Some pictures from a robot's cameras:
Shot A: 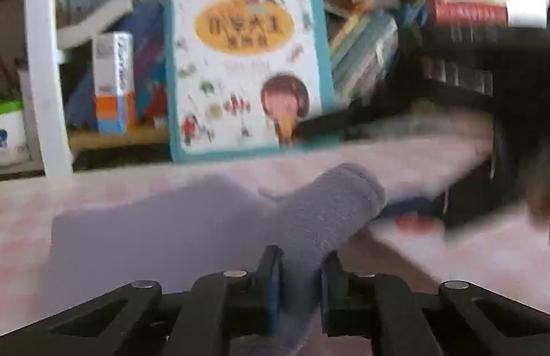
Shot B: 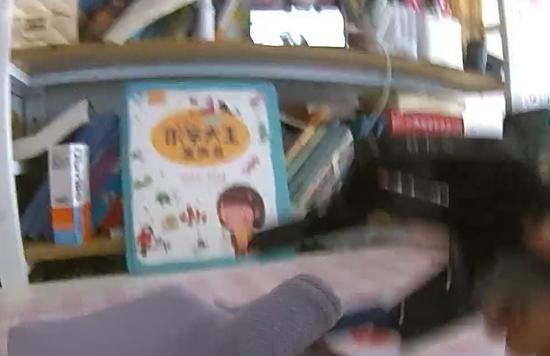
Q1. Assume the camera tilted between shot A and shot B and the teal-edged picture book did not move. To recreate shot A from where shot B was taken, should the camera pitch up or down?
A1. down

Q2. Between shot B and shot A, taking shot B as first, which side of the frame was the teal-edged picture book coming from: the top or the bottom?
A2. the bottom

